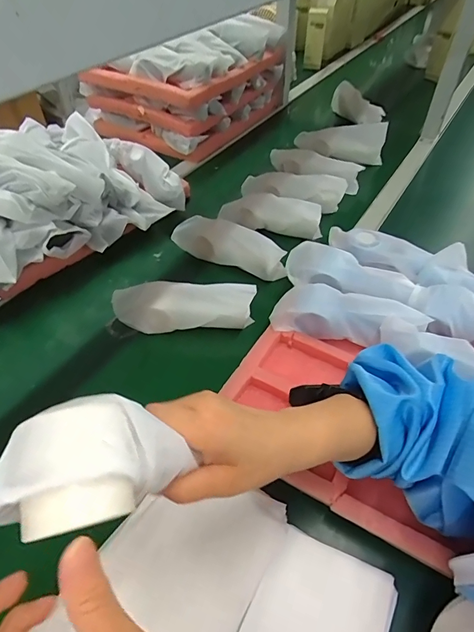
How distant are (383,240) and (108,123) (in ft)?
2.584

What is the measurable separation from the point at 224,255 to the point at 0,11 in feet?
2.751

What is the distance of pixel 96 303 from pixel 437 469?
568mm

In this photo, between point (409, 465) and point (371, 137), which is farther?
point (371, 137)

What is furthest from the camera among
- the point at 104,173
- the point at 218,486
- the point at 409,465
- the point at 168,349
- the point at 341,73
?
the point at 341,73

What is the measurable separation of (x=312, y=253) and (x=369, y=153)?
0.499 metres

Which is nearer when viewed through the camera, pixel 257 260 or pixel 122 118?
pixel 257 260

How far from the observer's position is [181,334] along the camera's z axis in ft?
1.972

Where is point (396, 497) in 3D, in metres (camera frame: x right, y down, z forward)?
(0.166, 0.189, 0.414)

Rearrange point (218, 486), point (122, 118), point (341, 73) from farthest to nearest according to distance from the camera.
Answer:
point (341, 73), point (122, 118), point (218, 486)

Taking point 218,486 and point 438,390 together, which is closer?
point 218,486

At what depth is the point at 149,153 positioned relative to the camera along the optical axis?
79.0cm

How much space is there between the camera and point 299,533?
40.2cm

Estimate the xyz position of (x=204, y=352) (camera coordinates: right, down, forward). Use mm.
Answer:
(-51, 57, 618)

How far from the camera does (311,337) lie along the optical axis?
54.1 cm

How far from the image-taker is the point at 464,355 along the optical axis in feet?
1.515

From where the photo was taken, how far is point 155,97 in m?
0.862

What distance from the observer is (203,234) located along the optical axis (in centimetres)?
68.2

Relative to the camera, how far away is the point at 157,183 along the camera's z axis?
755 mm

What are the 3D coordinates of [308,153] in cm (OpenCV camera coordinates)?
(15.6, -35.4, 86.9)

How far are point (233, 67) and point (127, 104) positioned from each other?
262mm

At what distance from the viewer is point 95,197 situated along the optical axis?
0.681m

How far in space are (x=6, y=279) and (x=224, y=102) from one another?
66.1 cm
